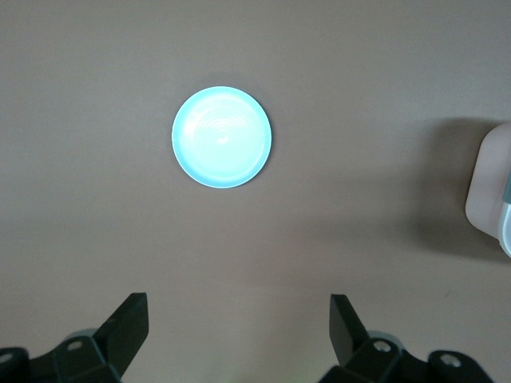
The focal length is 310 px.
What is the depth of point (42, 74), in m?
0.59
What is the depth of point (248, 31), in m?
0.55
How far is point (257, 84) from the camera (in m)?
0.57
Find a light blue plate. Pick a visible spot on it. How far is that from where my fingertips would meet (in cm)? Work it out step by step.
Where the fingertips would meet: pixel (238, 311), depth ≈ 16.4 cm
Light blue plate: pixel (220, 129), depth ≈ 57.8 cm
Forward = object depth - fingertip depth = 57.8 - 16.4 = 41.4 cm
Right of the fingertips ≈ -5.9 cm
Down from the fingertips ≈ -18.4 cm
Distance = √(forward² + right² + down²) = √(41.4² + (-5.9)² + (-18.4)²) = 45.7 cm
